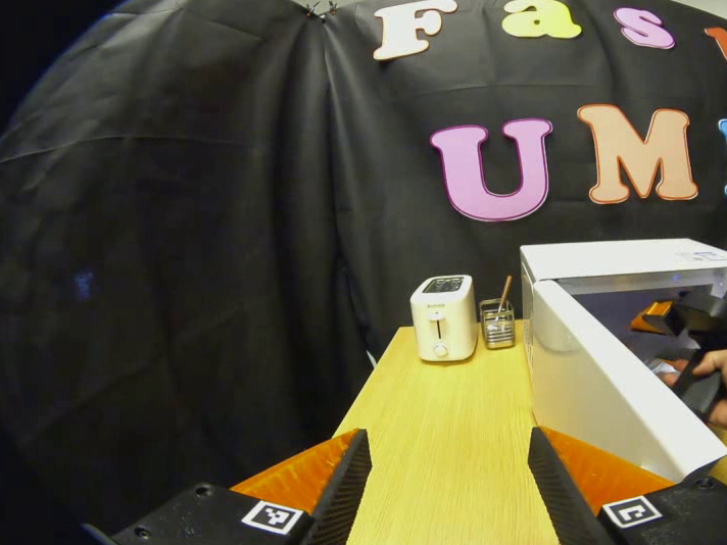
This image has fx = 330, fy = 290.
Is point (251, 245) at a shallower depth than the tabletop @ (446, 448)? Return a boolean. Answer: False
